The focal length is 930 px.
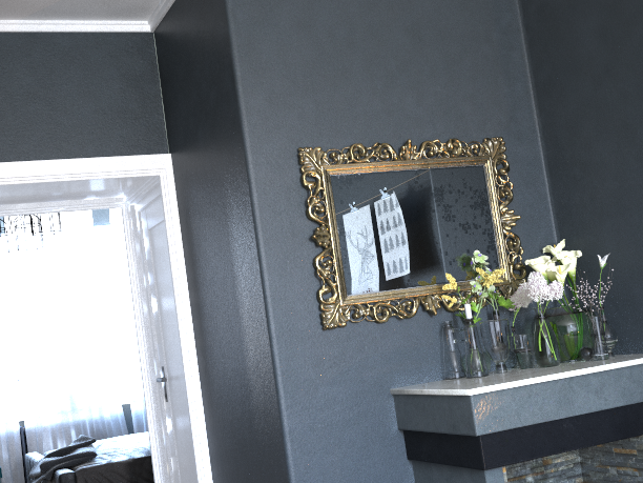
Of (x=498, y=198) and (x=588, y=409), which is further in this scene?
(x=498, y=198)

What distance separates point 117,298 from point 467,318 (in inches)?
249

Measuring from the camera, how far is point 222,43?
3.99 metres

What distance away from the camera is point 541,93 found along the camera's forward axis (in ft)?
14.5

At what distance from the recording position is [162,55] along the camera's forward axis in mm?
4851

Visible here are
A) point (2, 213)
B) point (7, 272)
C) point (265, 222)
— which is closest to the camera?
point (265, 222)

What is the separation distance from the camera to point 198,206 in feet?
14.8

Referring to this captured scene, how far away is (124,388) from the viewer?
9.56 m

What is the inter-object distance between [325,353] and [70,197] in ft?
7.55

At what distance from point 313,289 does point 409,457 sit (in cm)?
81

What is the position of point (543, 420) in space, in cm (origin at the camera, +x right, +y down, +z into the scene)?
(84, 67, 353)

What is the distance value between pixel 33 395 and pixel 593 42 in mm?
6498

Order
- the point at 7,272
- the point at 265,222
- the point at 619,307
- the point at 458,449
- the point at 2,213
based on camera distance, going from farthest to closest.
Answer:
the point at 7,272, the point at 2,213, the point at 619,307, the point at 265,222, the point at 458,449

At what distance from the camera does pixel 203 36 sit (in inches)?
166

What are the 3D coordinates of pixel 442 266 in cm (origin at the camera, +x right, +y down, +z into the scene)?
(54, 11, 413)

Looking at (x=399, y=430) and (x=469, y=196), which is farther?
(x=469, y=196)

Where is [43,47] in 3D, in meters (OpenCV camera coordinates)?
(-1.41, -0.98, 4.72)

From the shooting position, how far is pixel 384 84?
416cm

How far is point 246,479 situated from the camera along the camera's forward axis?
4.22m

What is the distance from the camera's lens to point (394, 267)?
13.2ft

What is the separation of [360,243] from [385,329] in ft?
1.26

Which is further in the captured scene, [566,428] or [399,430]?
[399,430]

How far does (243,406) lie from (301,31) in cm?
167
